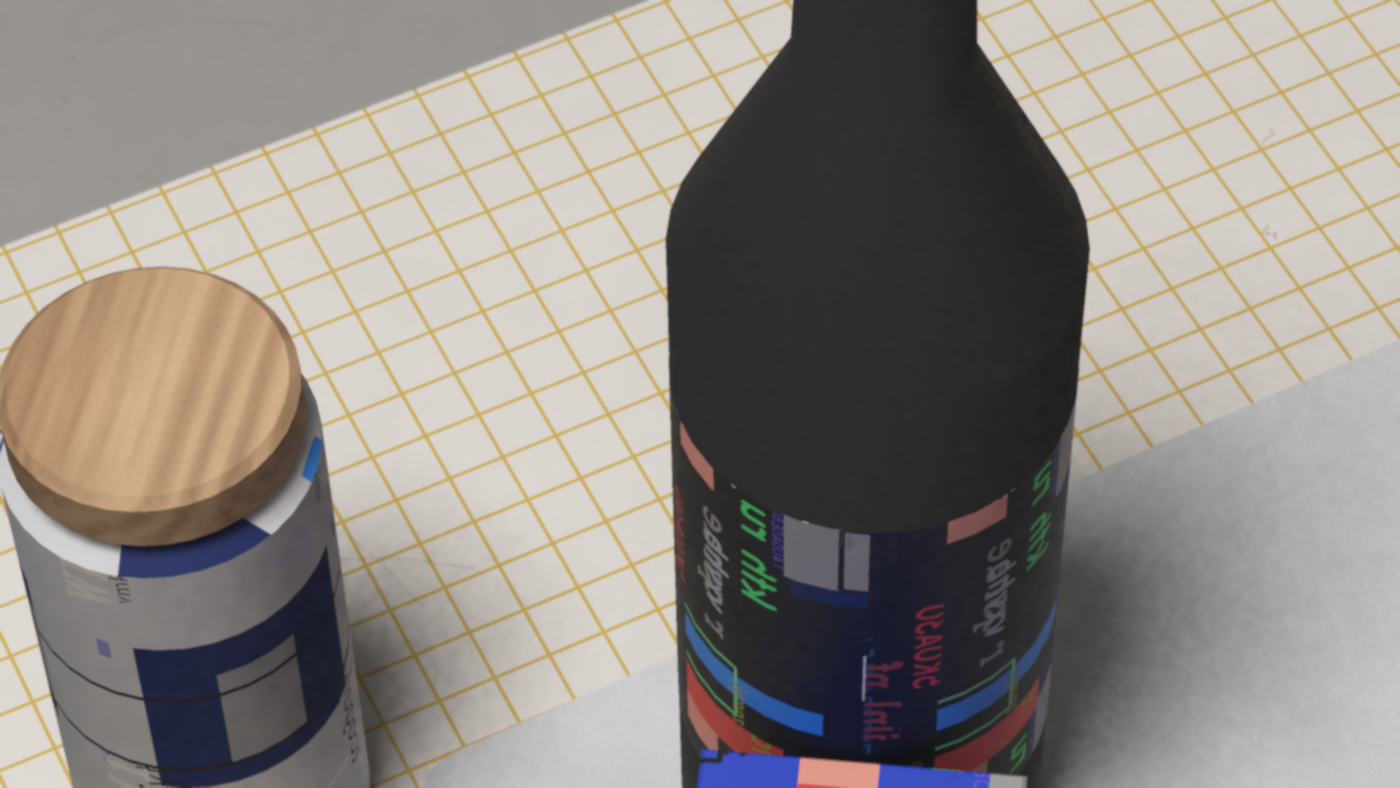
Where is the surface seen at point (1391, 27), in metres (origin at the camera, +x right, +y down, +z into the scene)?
(0.166, -0.088, 1.079)

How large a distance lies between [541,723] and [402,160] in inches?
6.31

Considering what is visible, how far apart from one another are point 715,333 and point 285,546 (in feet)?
0.340

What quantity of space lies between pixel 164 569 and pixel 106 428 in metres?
0.028

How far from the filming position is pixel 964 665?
33.67 inches

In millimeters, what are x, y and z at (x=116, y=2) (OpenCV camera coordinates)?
(-300, -201, 2312)

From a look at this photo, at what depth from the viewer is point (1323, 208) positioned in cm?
104.6

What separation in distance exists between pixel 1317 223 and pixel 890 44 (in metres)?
0.326

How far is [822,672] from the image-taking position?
852 mm

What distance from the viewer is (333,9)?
2.308 m

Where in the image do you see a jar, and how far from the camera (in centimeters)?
(179, 538), 82.5 centimeters

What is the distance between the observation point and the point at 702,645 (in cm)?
87.6

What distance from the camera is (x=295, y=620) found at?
0.862m

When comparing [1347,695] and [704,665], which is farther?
[1347,695]

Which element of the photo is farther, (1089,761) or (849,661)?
(1089,761)

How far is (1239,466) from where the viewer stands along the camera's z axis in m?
1.003

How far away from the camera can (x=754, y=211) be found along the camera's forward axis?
0.775m

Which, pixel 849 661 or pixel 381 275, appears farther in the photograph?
pixel 381 275
